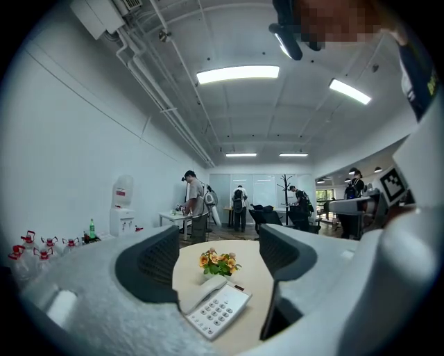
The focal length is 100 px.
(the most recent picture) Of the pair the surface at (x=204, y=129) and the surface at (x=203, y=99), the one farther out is the surface at (x=204, y=129).
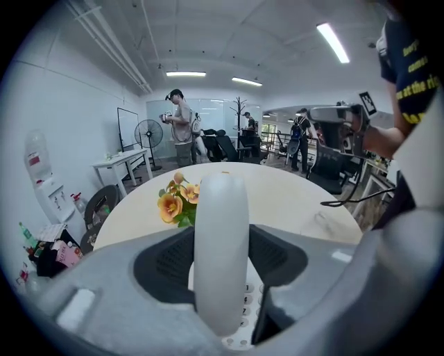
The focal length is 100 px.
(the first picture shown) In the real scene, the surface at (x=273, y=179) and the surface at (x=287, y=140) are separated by 2.0 m, point to point.
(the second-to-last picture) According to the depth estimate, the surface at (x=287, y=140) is 4.0 m from the camera.
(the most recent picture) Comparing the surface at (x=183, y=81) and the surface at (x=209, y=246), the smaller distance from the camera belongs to the surface at (x=209, y=246).
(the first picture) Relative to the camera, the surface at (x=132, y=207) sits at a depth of 1.5 m.
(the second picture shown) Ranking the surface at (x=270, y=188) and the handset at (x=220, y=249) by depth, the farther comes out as the surface at (x=270, y=188).
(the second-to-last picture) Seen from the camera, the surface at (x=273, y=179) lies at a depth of 4.8 m.
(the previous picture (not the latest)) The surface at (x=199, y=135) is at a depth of 4.0 m.
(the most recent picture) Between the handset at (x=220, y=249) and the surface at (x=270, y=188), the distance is 0.5 m.
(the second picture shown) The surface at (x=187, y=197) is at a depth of 0.2 m.
